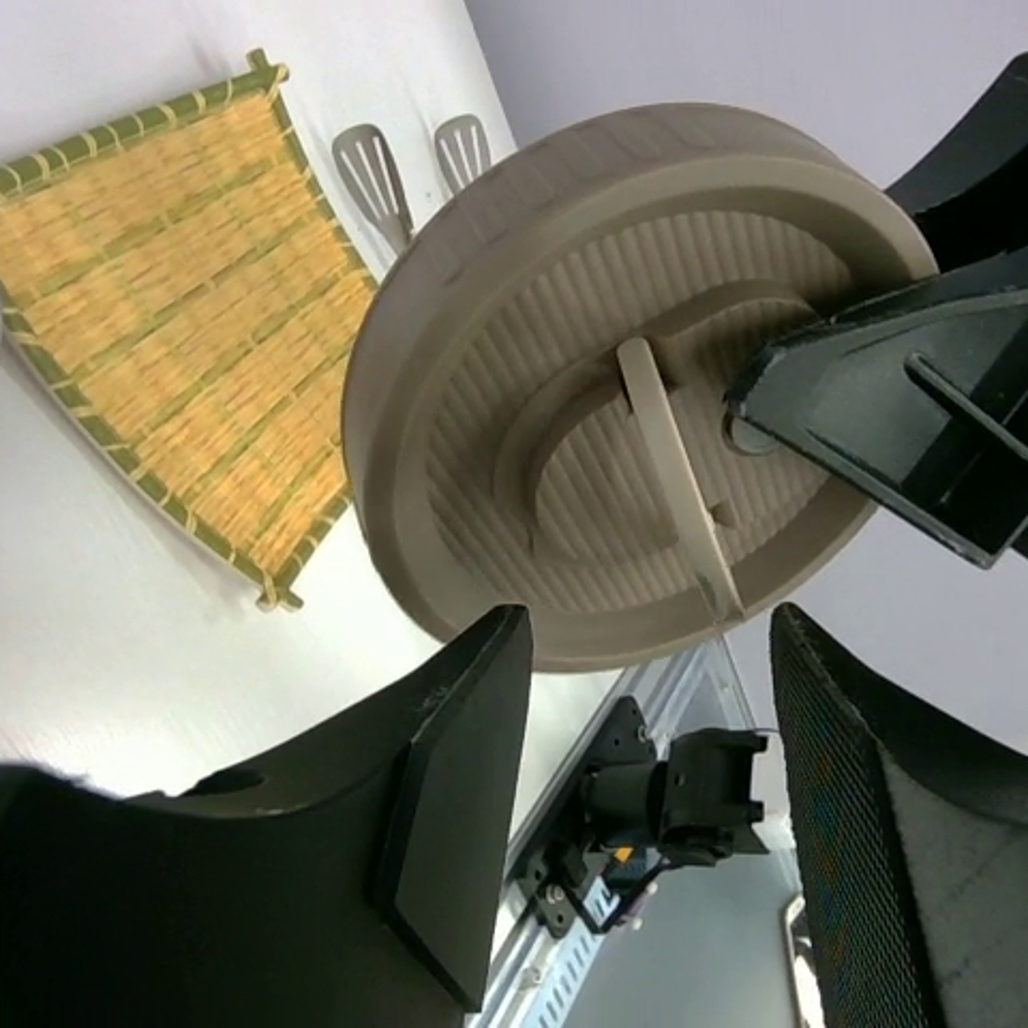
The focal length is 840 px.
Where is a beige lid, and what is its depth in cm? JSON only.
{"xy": [545, 461], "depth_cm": 14.0}
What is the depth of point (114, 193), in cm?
37.9
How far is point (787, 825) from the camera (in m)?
0.552
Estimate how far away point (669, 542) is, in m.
0.166
